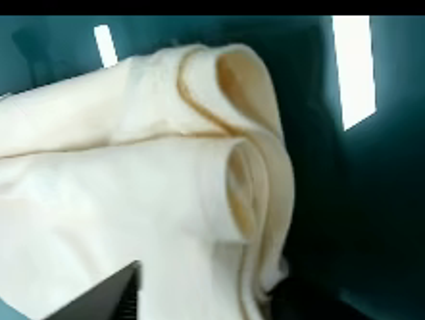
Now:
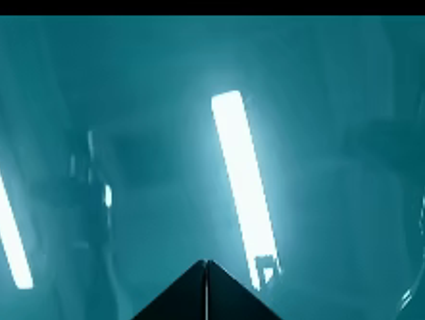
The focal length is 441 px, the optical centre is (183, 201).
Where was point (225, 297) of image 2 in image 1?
on the gripper
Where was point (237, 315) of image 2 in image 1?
on the gripper
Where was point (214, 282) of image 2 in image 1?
on the gripper
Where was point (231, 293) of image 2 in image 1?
on the gripper
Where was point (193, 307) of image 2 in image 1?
on the gripper
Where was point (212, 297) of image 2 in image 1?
on the gripper
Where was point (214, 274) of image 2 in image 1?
on the gripper
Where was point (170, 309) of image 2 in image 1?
on the gripper
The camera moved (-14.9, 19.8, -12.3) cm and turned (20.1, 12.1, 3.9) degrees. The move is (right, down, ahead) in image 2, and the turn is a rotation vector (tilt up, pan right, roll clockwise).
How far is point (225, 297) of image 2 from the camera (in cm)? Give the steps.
In image 1: it moves with the camera, so can't triangulate
Estimated depth ≈ 15.4 cm
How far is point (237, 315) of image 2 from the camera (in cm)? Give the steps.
In image 1: it moves with the camera, so can't triangulate
Estimated depth ≈ 14.0 cm
